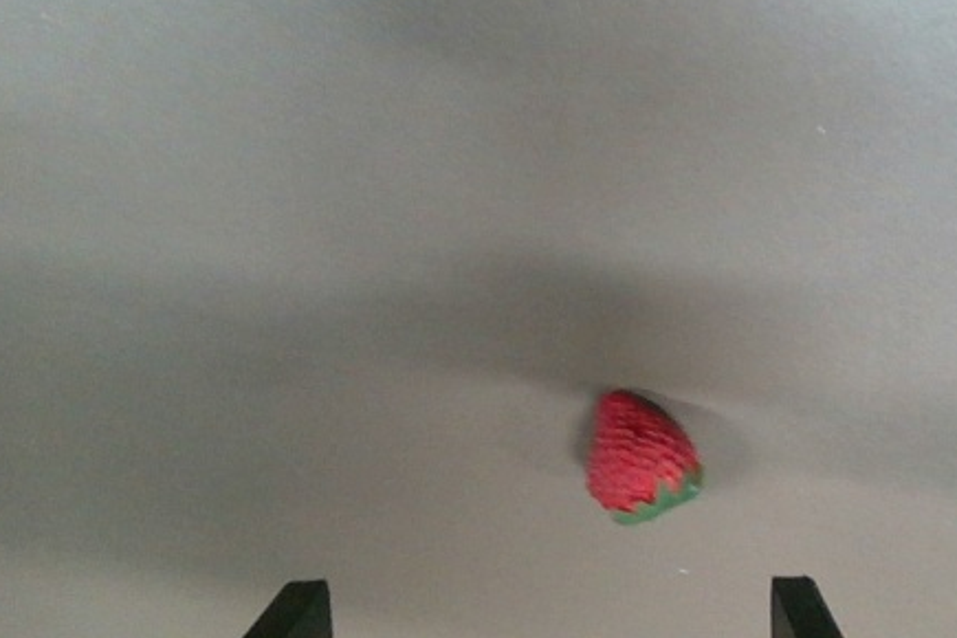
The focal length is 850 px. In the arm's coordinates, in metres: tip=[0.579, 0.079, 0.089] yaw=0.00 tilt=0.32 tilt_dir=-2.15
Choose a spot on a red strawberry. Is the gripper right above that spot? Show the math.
Red strawberry: pixel (643, 465)
Going straight down, the gripper lands at: (625, 375)
Gap right in the image ~ 0.008 m
Gap up in the image ~ -0.017 m
Image right, in the arm's axes = (cos(yaw), sin(yaw)) = (cos(0.00), sin(0.00)) = (1.000, 0.000)
Image up, in the arm's axes = (-sin(yaw), cos(yaw)) = (0.000, 1.000)
Move = gap right * image right + gap up * image up = 0.008 * (1.000, 0.000) + (-0.017) * (0.000, 1.000) = (0.008, -0.017) m
Goal = tip + move = (0.579, 0.079) + (0.008, -0.017) = (0.587, 0.062) m
Length of the move = sqrt(0.008**2 + (-0.017)**2) = 0.019 m
Lined up (within 0.02 m)? 0.019 < 0.02, so yes
